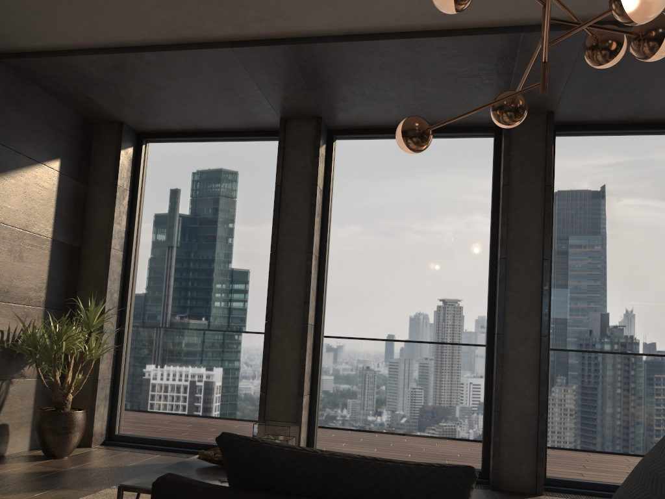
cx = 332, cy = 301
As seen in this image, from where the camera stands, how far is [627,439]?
4.52 meters

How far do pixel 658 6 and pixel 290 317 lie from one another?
3.49 metres

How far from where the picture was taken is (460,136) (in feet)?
16.5

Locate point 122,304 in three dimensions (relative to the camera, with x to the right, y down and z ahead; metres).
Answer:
(-2.01, 0.02, 5.48)

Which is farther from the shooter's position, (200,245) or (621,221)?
(200,245)

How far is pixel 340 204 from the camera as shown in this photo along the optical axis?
17.0ft

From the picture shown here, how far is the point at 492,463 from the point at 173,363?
2957 millimetres

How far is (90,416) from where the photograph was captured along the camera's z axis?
5.14 m

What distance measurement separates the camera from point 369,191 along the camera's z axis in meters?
5.14

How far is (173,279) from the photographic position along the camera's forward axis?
17.9 feet

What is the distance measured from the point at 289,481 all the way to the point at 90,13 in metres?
3.72

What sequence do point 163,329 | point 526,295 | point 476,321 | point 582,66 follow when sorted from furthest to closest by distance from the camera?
point 163,329 > point 476,321 > point 526,295 > point 582,66

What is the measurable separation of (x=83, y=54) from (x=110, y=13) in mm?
598

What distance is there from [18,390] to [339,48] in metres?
3.65

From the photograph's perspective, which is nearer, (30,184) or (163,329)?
(30,184)

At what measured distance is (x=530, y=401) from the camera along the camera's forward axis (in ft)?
14.6

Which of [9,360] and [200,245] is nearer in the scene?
[9,360]

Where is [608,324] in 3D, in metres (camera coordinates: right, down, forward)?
(2.23, 0.18, 4.63)

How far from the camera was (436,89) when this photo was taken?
14.3ft

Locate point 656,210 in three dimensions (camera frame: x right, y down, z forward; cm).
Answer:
(262, -74, 465)

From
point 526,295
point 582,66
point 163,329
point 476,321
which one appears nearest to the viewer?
point 582,66

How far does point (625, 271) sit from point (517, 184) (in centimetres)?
113

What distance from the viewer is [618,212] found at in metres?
4.71
